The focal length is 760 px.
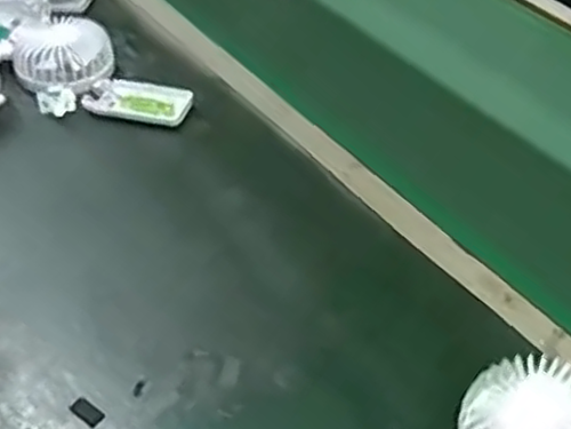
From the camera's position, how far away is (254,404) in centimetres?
50.9

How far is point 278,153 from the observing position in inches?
27.93

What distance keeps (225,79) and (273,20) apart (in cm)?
24.4

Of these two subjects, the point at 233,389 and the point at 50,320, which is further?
the point at 50,320

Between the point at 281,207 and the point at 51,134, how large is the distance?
8.71 inches

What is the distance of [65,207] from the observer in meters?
0.659

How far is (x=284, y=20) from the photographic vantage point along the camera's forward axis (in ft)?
3.173

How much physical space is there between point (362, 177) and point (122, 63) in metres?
0.274

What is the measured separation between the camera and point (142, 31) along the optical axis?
0.834m

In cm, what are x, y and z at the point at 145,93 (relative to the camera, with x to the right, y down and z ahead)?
(-12.9, -11.5, 74.2)

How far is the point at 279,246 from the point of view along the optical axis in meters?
0.636

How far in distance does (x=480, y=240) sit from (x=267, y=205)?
0.755ft

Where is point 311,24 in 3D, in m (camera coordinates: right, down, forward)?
(0.033, -0.233, 0.935)

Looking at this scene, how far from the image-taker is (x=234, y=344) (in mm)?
545

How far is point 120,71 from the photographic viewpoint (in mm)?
779

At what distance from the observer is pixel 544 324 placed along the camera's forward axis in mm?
547

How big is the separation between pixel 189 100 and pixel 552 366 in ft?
1.424

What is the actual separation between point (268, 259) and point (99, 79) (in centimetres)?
26.5

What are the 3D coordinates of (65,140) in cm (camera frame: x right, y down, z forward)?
(-19.4, -6.7, 71.8)
